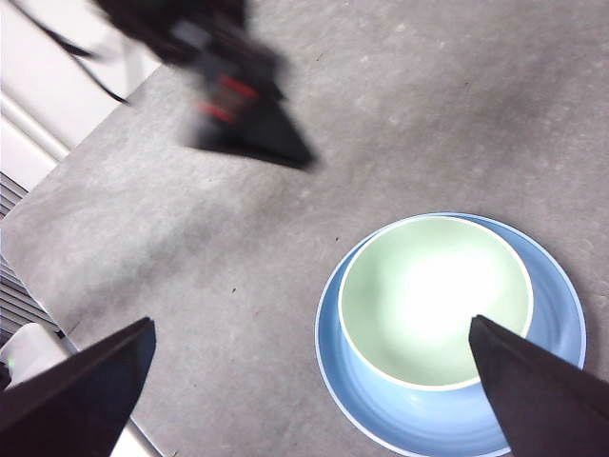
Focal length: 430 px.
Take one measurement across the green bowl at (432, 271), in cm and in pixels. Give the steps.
Physical span ≈ 13.8 cm
Edge pixels: (369, 365), (498, 236)
Apparent span = √((498 − 369)² + (365 − 236)²) = 182 px
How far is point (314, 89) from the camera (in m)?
0.60
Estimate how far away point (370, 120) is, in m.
0.53
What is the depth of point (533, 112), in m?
0.44
